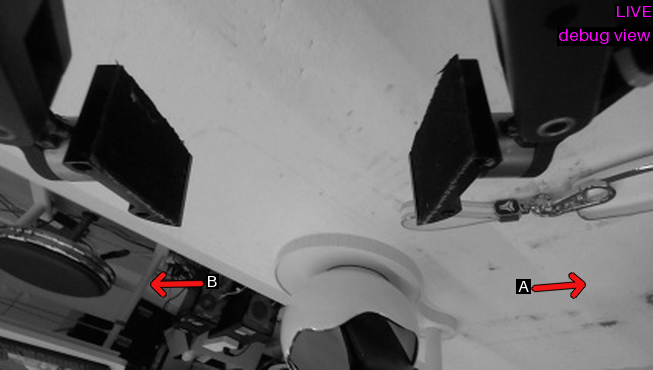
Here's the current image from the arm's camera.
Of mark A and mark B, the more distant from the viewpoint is mark B.
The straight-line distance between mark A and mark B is 236.7 centimeters.
